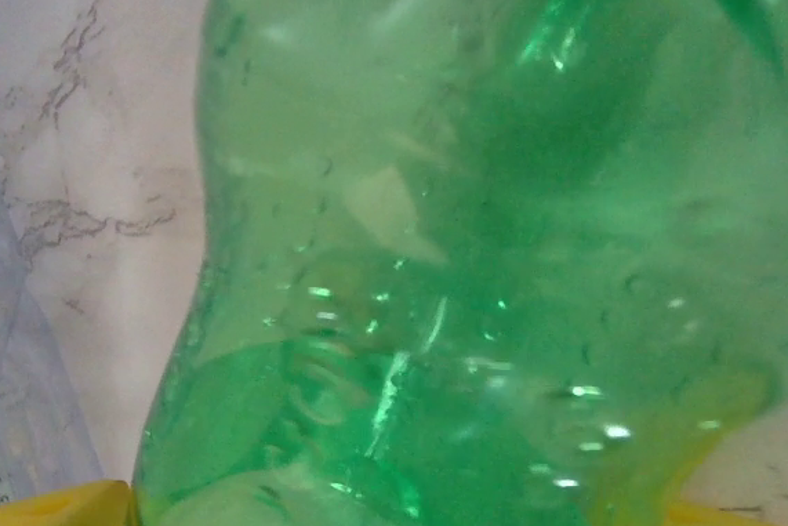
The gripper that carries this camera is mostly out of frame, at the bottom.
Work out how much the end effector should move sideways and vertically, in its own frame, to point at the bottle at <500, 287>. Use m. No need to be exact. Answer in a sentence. The sideways and vertical offset from the gripper's axis to the bottle at <500, 287> is 0.02 m to the right and 0.04 m up.
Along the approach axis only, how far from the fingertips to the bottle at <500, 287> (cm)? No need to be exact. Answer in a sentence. Only counting the approach direction, the bottle at <500, 287> is forward of the fingertip plane by 1 cm.
